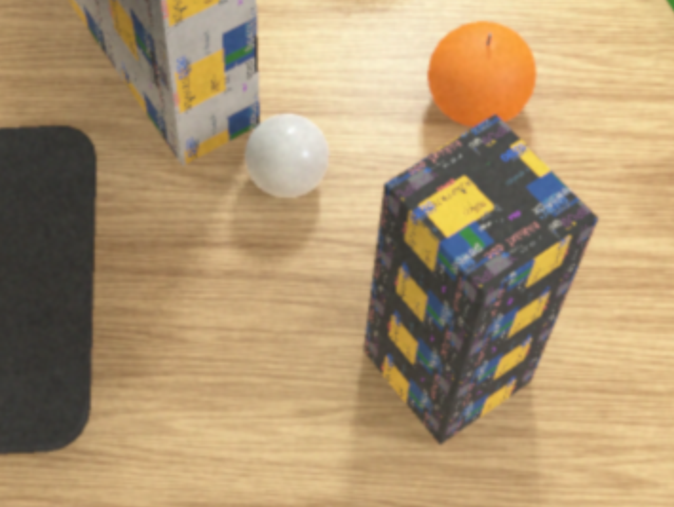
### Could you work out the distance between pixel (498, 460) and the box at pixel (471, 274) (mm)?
194 millimetres.

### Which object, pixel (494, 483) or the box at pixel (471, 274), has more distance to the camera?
Pixel (494, 483).

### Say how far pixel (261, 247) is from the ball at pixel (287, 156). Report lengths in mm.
62 millimetres.

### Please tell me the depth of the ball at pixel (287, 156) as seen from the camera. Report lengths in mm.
774 millimetres.

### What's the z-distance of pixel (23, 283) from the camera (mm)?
769 millimetres.

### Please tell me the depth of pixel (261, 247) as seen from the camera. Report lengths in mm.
798 millimetres.

